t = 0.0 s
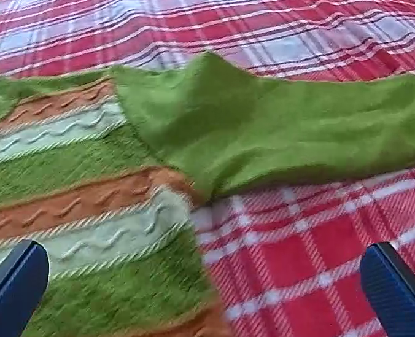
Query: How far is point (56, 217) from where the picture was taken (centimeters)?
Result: Approximately 28.0 centimetres.
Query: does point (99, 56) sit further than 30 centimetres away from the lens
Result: yes
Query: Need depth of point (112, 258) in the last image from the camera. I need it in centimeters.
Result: It's 25.7 centimetres away.
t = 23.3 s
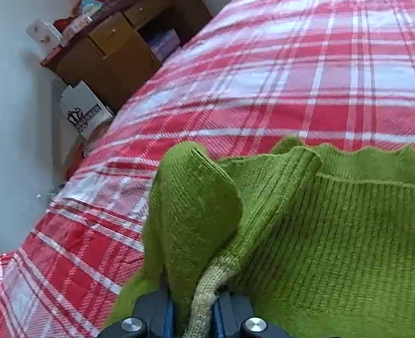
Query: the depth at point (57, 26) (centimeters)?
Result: It's about 146.1 centimetres away.
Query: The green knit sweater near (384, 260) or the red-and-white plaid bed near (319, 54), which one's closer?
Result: I'd say the green knit sweater.
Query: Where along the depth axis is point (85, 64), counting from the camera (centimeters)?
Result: It's roughly 139.7 centimetres from the lens.
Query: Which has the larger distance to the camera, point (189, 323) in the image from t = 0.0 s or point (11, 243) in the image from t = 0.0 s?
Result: The farther one is point (11, 243) in the image from t = 0.0 s.
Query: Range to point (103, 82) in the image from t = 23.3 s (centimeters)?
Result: Depth: 148.2 centimetres.
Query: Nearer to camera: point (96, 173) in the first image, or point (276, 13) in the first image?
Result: The nearer one is point (96, 173) in the first image.
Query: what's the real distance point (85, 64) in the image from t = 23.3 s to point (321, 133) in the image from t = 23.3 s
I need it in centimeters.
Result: My estimate is 156.5 centimetres.
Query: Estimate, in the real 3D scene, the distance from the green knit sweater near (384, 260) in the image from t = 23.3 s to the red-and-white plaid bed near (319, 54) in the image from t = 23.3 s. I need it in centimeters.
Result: The distance is about 23.0 centimetres.
